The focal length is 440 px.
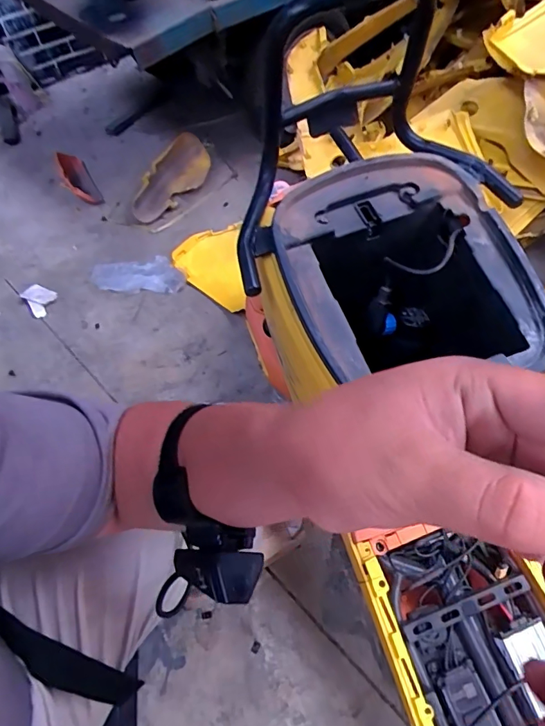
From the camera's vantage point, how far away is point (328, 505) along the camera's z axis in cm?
16.7

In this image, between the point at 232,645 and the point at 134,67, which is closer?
the point at 232,645

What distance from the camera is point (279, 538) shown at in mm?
807

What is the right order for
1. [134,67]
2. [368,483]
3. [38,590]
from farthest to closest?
1. [134,67]
2. [38,590]
3. [368,483]

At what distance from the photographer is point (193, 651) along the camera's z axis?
761mm

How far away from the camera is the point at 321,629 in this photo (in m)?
0.77

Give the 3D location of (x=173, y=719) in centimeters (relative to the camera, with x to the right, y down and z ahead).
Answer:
(-15.8, 56.8, 70.7)

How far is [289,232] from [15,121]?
5.838 feet

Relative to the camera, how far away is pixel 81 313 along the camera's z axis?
3.934 ft

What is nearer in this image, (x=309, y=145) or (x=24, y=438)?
(x=24, y=438)

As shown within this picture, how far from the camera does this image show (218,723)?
70.6cm

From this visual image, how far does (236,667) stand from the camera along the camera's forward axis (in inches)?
29.43

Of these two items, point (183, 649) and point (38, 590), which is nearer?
point (38, 590)

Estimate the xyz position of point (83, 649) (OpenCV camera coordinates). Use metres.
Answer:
(-0.179, 0.272, 0.421)

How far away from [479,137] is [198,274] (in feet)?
2.76

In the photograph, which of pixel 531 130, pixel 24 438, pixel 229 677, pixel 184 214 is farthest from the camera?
pixel 184 214

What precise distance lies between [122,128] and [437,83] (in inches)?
46.63

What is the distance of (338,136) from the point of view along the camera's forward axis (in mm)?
526

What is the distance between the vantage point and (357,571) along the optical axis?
660 millimetres

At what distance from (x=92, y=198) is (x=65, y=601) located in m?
1.34

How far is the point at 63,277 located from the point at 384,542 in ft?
3.76

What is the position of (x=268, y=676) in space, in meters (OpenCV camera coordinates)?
(-0.007, 0.522, 0.738)

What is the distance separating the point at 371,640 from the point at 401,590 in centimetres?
15.3
